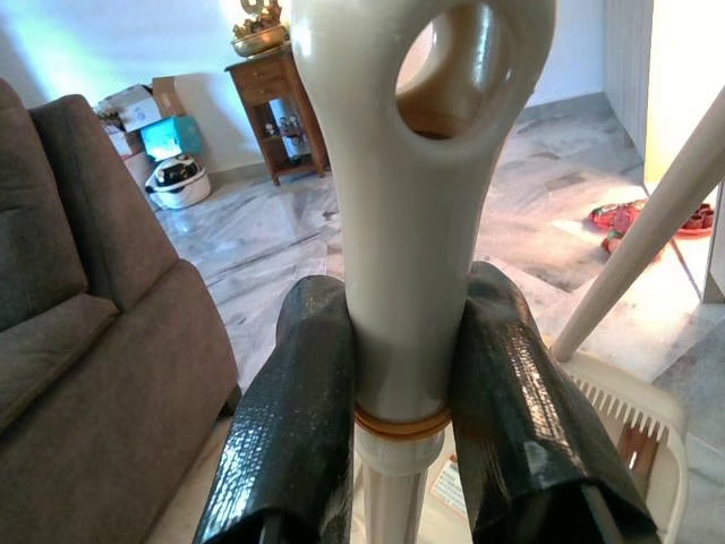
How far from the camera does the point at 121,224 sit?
86.8cm

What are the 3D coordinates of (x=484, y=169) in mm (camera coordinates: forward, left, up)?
(68, -17, 15)

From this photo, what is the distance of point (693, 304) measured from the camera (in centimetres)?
107.7

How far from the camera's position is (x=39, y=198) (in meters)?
0.778

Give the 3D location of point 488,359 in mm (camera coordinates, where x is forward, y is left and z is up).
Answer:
(69, -18, -13)

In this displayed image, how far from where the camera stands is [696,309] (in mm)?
1061

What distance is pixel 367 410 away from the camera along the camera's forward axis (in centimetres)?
9.4

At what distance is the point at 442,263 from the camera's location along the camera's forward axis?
0.071 metres

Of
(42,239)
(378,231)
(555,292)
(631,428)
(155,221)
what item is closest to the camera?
(378,231)

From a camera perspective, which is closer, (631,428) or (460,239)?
(460,239)

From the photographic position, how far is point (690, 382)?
2.979ft

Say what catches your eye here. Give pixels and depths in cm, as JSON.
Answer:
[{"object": "cream broom handle", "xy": [414, 170], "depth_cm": 6.1}]

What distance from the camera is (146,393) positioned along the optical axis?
861 millimetres

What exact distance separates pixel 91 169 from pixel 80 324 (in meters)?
0.278

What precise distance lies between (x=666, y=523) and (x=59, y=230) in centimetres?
93.5

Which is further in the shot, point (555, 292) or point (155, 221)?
point (555, 292)

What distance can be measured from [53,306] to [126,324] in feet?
0.387
